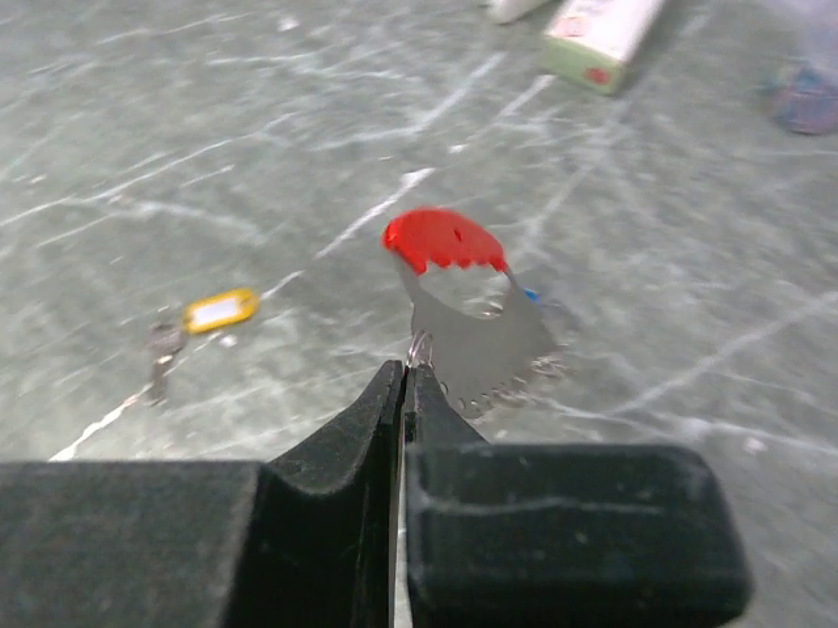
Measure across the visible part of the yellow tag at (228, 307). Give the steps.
Actual size ≈ 4.9 cm
Edge pixels: (183, 321), (258, 299)
Size in pixels = √((258 − 183)² + (321 − 299)²) = 78 px
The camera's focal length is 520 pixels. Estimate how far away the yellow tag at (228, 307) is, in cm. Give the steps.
Depth = focal length × actual size / size in pixels = 520 × 4.9 / 78 = 32.7 cm
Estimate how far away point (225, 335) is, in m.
0.33
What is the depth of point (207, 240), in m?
0.35
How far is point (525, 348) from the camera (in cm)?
30.9
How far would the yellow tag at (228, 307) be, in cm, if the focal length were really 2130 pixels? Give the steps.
Depth = focal length × actual size / size in pixels = 2130 × 4.9 / 78 = 133.8 cm
